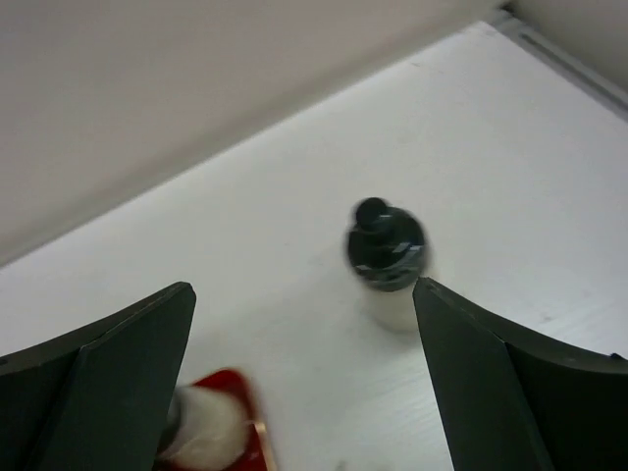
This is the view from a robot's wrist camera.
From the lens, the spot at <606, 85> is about 40.8 centimeters away.
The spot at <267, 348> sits 37.2 centimeters from the camera.
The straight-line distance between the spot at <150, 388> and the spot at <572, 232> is 35.6 centimeters.
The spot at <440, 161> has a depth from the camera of 42.2 centimeters.
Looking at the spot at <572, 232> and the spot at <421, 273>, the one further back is the spot at <572, 232>.
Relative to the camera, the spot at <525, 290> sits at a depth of 32.2 centimeters.
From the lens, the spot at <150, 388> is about 11.0 centimeters away.
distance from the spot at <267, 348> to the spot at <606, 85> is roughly 45.0 centimeters
